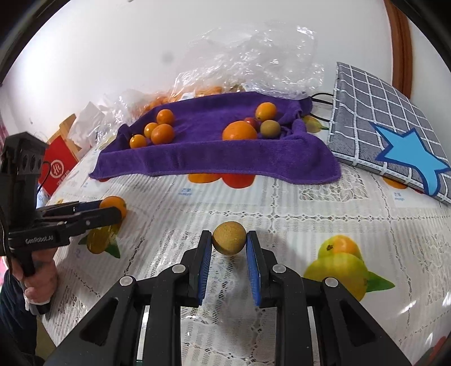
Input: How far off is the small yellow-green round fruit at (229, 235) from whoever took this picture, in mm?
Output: Approximately 109 mm.
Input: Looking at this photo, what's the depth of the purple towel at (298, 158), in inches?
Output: I'd estimate 6.2 in.
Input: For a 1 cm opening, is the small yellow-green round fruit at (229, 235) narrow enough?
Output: No
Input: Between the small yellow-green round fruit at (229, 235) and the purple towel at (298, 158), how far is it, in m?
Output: About 0.104 m apart.
